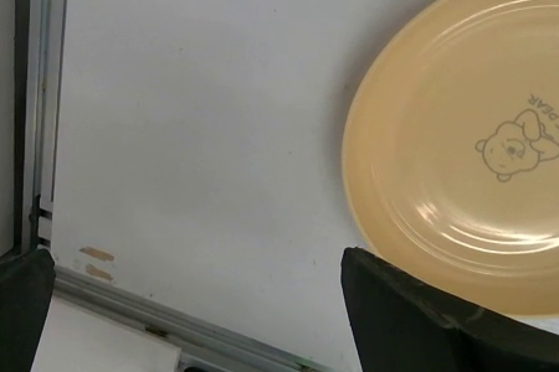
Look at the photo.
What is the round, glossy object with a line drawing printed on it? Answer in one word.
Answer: Plate
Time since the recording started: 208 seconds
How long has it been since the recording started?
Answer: It has been 208 seconds since the recording started.
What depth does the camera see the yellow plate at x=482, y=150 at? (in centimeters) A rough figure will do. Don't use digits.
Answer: twenty-eight centimetres
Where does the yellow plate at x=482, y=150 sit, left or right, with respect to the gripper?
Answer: right
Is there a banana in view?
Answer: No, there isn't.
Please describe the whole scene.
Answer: A shiny yellow plate with a cartoon bear printed on it rests on a white surface, partly cut off by the right side of the photo. The surface has metal edging along its left and lower sides, and a couple of brown chipped marks near its lower left corner. Two dark gripper fingers reach in from the bottom of the view.
